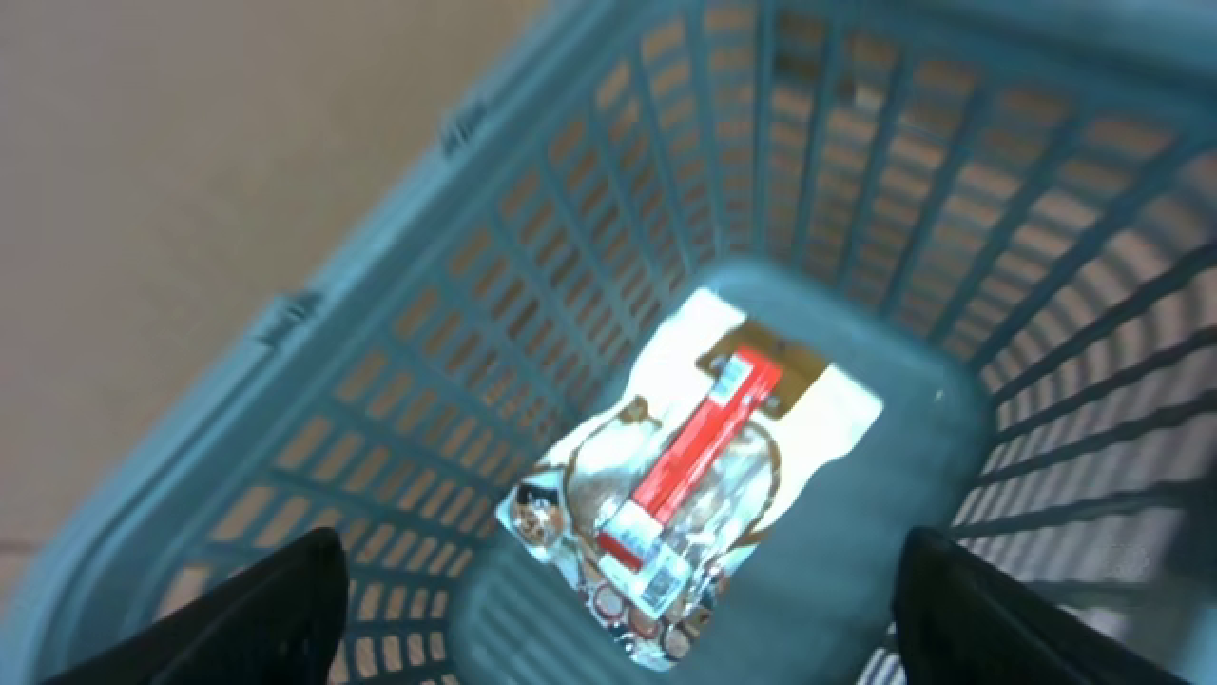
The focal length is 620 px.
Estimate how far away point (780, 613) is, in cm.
37.9
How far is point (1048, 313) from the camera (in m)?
0.307
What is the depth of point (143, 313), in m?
0.296
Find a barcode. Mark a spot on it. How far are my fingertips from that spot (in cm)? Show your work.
Where the fingertips would meet: pixel (604, 563), depth ≈ 9.5 cm
Barcode: pixel (736, 368), depth ≈ 42.5 cm
Forward = object depth - fingertip depth = 42.5 - 9.5 = 33.0 cm
Right of the fingertips ≈ 8.7 cm
Down from the fingertips ≈ -1.8 cm
Distance = √(forward² + right² + down²) = √(33.0² + 8.7² + (-1.8)²) = 34.2 cm
